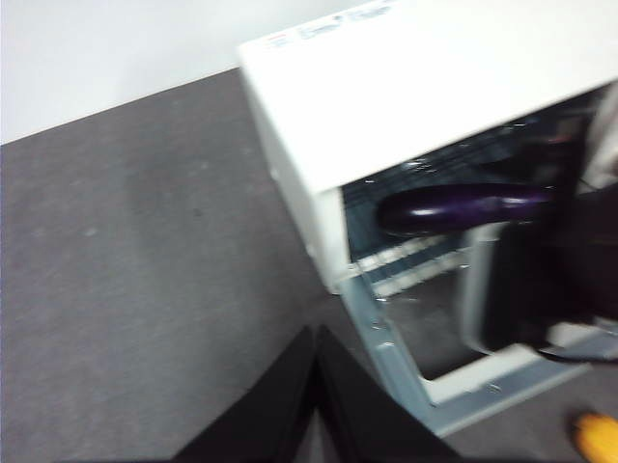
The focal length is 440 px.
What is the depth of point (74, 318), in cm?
51.3
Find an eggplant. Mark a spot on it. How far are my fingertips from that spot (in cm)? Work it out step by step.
Where the fingertips would meet: pixel (319, 337), depth ≈ 12.3 cm
Eggplant: pixel (440, 207), depth ≈ 40.7 cm
Ahead = object depth - fingertip depth = 40.7 - 12.3 = 28.4 cm
Right of the fingertips ≈ 11.4 cm
Down from the fingertips ≈ -5.2 cm
Straight-line distance = √(ahead² + right² + down²) = √(28.4² + 11.4² + (-5.2)²) = 31.0 cm
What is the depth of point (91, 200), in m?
0.618
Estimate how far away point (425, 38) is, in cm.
40.1
